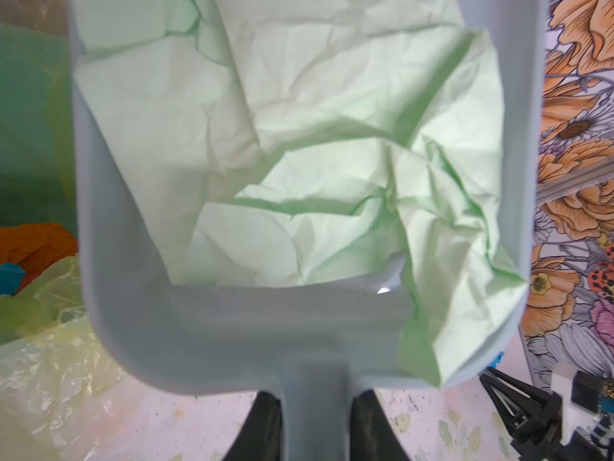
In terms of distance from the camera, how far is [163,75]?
0.241 feet

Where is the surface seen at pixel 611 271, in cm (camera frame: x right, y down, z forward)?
(76.7, 9.6, 62.5)

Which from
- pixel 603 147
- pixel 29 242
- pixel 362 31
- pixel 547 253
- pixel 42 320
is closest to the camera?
pixel 362 31

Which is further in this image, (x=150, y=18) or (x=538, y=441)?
(x=538, y=441)

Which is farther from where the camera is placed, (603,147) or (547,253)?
(547,253)

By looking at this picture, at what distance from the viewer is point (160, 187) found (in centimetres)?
8.2

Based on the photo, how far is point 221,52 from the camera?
74 mm

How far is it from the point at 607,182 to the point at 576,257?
19.9 cm

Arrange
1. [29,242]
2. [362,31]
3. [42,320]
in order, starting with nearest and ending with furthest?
[362,31] < [42,320] < [29,242]

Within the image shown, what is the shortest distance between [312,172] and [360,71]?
0.028 m

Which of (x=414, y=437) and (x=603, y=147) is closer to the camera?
(x=414, y=437)

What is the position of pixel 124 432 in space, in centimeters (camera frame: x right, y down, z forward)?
(-23.0, 23.8, 34.4)

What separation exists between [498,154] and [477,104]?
1.5cm

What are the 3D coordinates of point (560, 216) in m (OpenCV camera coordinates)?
(0.743, -0.040, 0.726)

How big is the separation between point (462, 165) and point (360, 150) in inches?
1.16

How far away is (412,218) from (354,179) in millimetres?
18

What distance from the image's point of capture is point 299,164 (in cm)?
6.4

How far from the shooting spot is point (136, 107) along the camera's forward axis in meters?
0.074

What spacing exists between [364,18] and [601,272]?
0.954 metres

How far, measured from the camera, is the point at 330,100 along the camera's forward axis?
66mm

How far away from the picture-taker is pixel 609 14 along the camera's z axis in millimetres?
349

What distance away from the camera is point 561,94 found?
1.536 feet

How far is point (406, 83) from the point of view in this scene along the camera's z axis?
6.7cm
